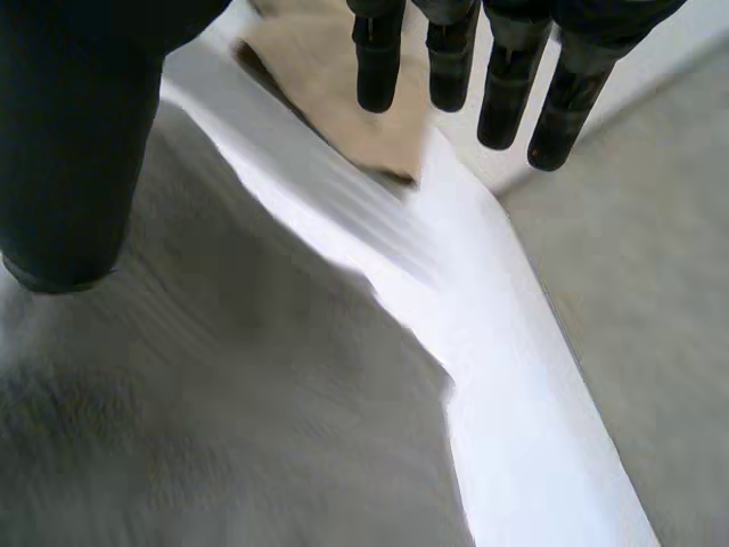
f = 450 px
Prompt: How far into the scene is the grey terry towel at pixel (227,433), counting from the camera?
Response: 163 mm

Prompt: checking depth order, the spot at (429,427) or the spot at (236,494) nearer the camera?
Response: the spot at (236,494)

Prompt: How far off is the spot at (368,432) from whoever took this picture?
Response: 219 mm

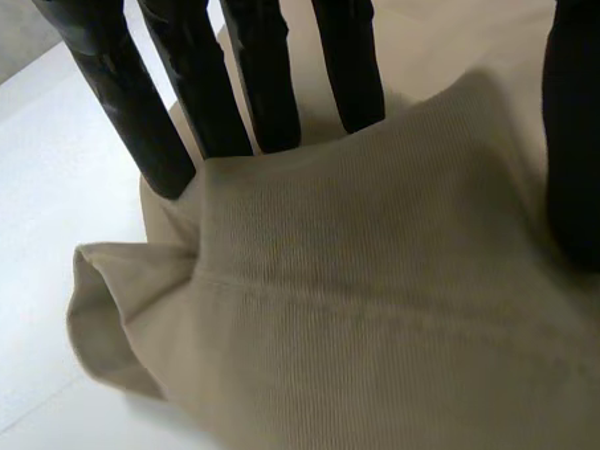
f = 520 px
Prompt: How far into the scene is the spot at (25,151), counting from the camera?
Response: 420 mm

Prompt: checking depth order, the spot at (11,25) or the spot at (21,314) nearer the camera?
Response: the spot at (21,314)

Prompt: How far off is the spot at (12,1) from whoever took this picture?
Response: 605 mm

